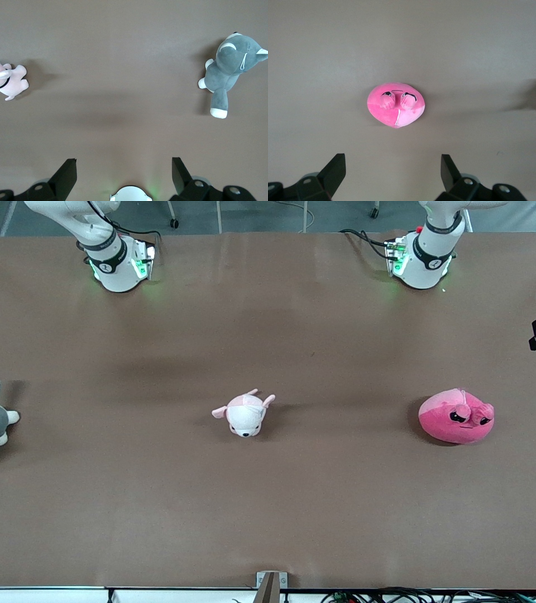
(1) I need to know if the puppy at column 12, row 81 is closer than 40 in to the camera.
Solution: Yes
(2) Does the gap between the lens and the surface at column 222, row 97 exceed 8 in?
Solution: Yes
(3) Tell me which of the surface at column 51, row 62 and the husky at column 228, row 69 is more distant from the lens.
Solution: The surface at column 51, row 62
(4) what depth is the surface at column 233, row 126 at
Solution: Around 25.6 in
(5) Check whether the surface at column 75, row 177 lies at a greater depth than the surface at column 58, row 95.
Solution: No
(6) Estimate how far from the lens the surface at column 231, row 109 is.
Solution: Around 25.0 in
(7) is the surface at column 104, row 66 further away than 10 in from cam
Solution: Yes
(8) Let me check the distance from the puppy at column 12, row 81 to the husky at column 228, row 69.
Solution: Around 28.7 in
